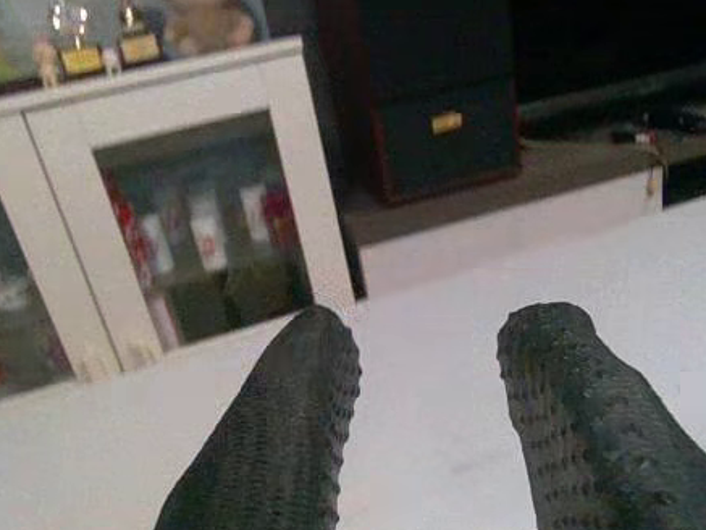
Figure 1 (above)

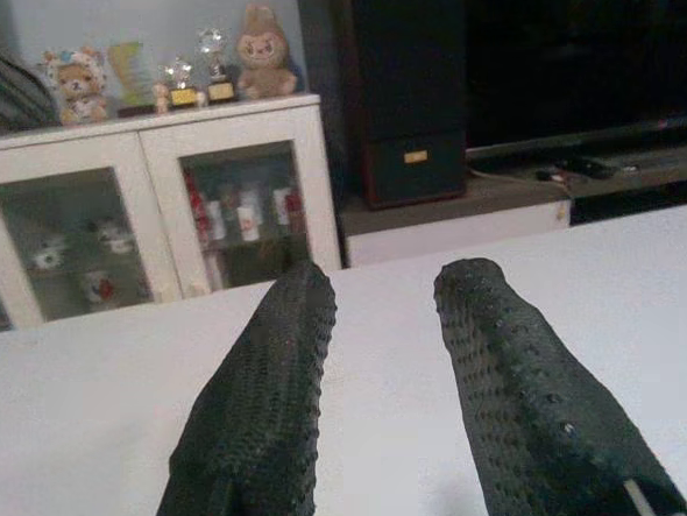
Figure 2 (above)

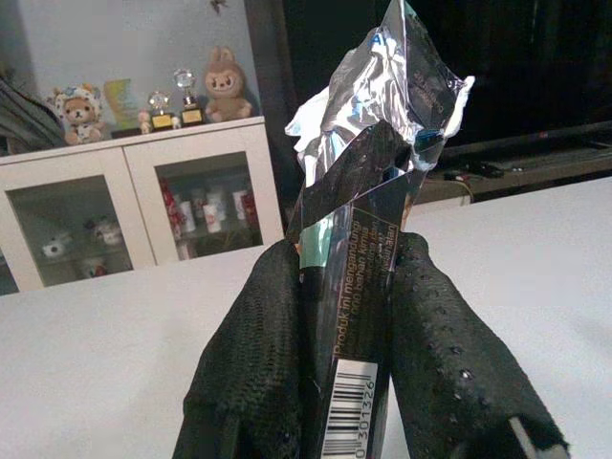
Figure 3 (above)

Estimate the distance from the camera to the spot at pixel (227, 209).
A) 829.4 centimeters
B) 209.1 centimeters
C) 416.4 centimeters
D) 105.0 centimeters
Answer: D) 105.0 centimeters
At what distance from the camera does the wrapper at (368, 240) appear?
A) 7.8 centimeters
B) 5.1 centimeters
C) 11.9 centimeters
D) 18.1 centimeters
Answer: A) 7.8 centimeters
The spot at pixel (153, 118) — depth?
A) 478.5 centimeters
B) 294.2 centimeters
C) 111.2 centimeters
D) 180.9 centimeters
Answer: C) 111.2 centimeters
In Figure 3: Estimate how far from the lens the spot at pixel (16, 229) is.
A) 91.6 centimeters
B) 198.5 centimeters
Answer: A) 91.6 centimeters
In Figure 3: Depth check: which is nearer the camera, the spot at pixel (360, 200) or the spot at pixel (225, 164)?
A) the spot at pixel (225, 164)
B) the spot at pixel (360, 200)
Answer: B) the spot at pixel (360, 200)
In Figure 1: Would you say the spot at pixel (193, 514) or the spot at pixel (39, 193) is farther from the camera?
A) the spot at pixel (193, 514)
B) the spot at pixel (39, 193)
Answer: B) the spot at pixel (39, 193)
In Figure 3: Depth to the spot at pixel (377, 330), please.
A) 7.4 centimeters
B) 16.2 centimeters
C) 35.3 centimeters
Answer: A) 7.4 centimeters
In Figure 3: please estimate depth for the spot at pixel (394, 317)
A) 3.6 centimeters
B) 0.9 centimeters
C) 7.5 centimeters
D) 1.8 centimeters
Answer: C) 7.5 centimeters
